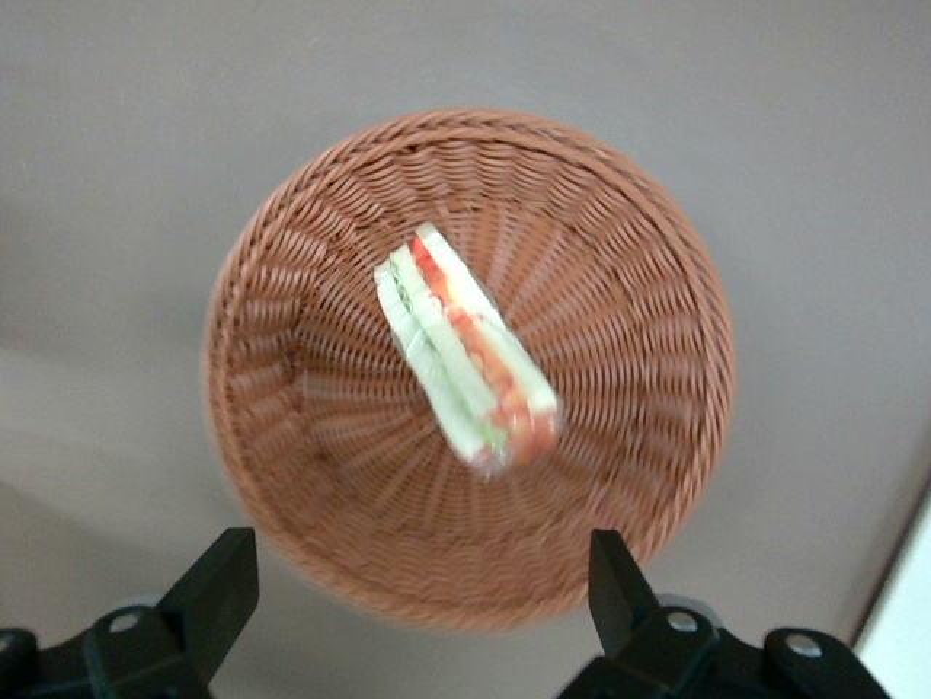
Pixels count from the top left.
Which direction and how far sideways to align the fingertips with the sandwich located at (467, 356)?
0.012 meters to the right
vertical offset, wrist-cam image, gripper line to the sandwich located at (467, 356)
0.037 meters up
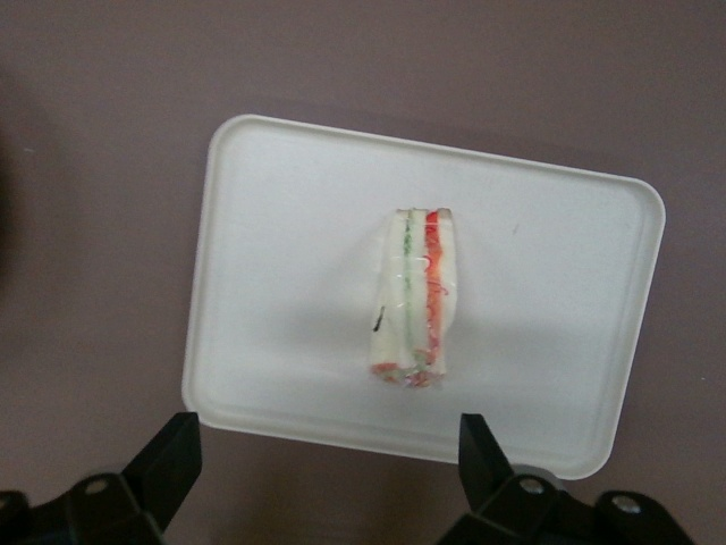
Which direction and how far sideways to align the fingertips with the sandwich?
0.051 meters to the right
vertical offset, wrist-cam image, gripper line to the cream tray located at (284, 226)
0.061 meters up
